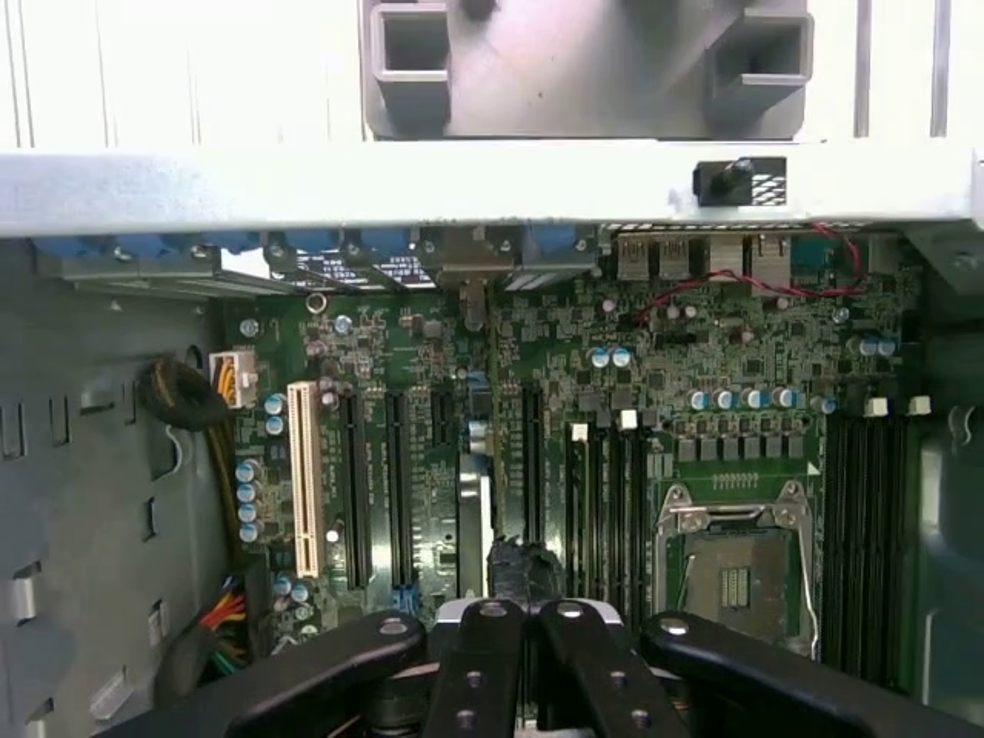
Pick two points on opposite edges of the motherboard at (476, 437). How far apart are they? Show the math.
True size ≈ 27.3 cm
Opposite edges: (235, 431), (825, 446)
Size in pixels = sqrt((825 - 235)^2 + (446 - 431)^2) = 590 px
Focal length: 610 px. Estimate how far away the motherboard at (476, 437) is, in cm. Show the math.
Depth = focal length * true size / size in pixels = 610 * 27.3 / 590 = 28.2 cm
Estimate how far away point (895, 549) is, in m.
0.287
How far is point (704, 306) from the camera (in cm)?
27.5
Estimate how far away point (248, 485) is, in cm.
26.6
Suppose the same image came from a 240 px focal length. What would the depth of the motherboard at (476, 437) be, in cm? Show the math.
Depth = focal length * true size / size in pixels = 240 * 27.3 / 590 = 11.1 cm
